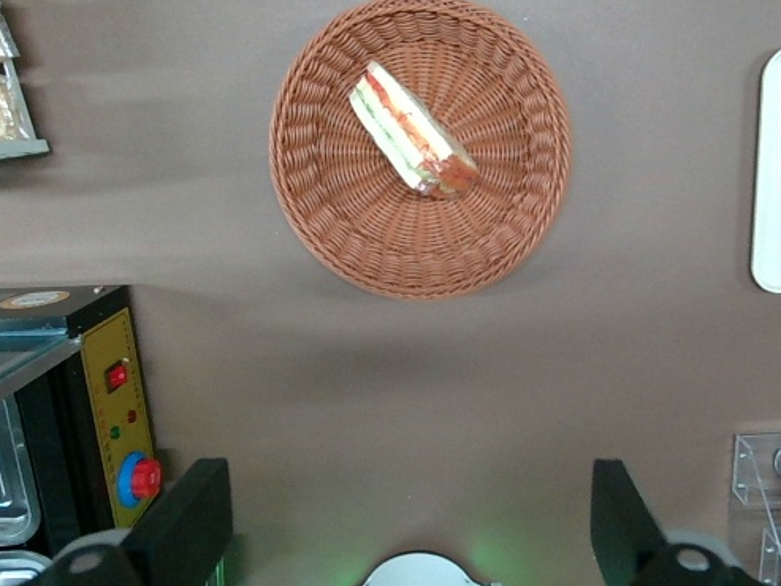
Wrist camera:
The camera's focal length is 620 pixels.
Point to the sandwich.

411,132

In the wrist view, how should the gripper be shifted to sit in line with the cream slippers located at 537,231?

no cream slippers in view

